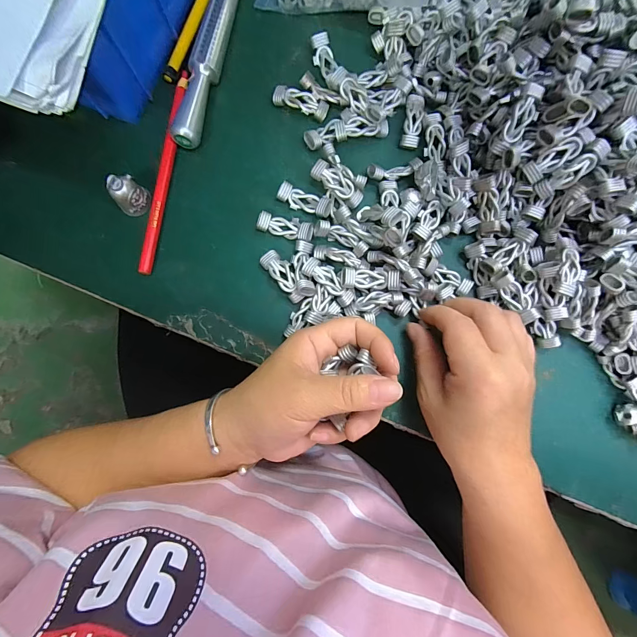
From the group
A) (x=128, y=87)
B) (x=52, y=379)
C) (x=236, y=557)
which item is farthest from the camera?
(x=52, y=379)

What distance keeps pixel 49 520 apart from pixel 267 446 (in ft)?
0.40

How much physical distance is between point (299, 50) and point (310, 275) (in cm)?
19.9

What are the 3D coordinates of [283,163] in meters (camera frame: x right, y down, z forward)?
(-0.029, -0.130, 0.274)

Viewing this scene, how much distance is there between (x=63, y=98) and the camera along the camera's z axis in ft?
0.58

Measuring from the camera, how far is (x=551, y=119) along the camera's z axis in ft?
0.75

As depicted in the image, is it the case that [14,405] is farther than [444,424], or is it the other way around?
[14,405]

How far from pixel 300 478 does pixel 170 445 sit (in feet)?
0.33

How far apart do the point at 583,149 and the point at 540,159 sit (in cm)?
2.5

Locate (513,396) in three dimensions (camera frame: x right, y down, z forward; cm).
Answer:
(11.6, 4.6, 19.4)

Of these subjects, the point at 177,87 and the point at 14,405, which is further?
the point at 14,405

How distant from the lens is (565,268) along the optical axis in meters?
0.24

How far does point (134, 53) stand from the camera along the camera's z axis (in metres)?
0.23

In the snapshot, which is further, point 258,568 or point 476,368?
point 476,368

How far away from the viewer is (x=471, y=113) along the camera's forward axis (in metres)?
0.27

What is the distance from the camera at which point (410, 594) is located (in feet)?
0.62

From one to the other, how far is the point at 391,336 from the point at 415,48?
244 mm

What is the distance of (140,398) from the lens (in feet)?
1.40

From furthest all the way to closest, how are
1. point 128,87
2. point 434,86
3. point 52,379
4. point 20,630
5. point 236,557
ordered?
point 52,379 → point 434,86 → point 128,87 → point 236,557 → point 20,630

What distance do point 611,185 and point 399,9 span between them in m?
0.22

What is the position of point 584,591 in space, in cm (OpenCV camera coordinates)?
(18.8, 19.3, 23.1)

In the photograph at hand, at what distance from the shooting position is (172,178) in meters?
0.27

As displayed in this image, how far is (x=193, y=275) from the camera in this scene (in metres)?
0.26
